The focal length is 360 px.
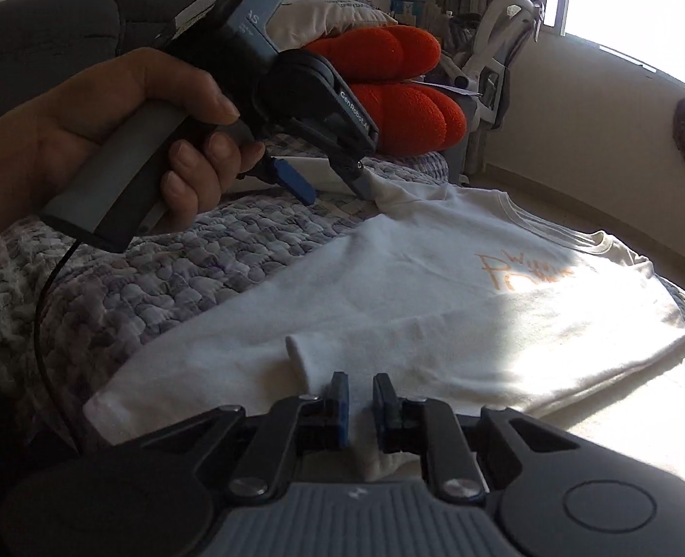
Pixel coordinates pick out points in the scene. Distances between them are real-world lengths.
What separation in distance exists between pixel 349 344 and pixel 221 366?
0.207ft

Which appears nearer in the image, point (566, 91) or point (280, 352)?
point (280, 352)

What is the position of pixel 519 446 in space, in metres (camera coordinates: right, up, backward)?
(0.036, -0.034, -0.062)

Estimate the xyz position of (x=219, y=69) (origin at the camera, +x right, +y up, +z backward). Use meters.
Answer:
(-0.065, 0.110, -0.161)

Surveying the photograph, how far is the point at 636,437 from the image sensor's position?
0.448 ft

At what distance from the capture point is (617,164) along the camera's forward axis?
1665mm

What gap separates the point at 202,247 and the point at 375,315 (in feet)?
0.48

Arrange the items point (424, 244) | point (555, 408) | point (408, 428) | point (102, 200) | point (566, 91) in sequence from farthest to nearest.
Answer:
point (566, 91), point (424, 244), point (555, 408), point (102, 200), point (408, 428)

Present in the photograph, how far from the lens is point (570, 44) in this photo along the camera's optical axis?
154.4cm

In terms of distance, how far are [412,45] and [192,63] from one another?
1.885 ft

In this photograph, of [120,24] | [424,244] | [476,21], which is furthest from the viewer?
[476,21]

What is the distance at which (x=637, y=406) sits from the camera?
0.508 feet

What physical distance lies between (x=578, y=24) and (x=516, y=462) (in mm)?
2581

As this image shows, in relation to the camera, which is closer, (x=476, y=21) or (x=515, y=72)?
(x=476, y=21)

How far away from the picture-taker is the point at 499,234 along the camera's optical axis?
0.34 meters

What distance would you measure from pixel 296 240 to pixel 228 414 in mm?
233

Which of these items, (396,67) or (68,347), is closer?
(68,347)

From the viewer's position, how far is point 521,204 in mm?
1846

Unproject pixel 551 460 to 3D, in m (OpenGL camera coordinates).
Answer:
(0.040, -0.034, -0.055)

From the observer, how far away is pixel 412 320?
0.679 feet

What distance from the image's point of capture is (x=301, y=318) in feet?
0.69

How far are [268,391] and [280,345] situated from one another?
1.25 inches

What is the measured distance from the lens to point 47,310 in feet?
0.67
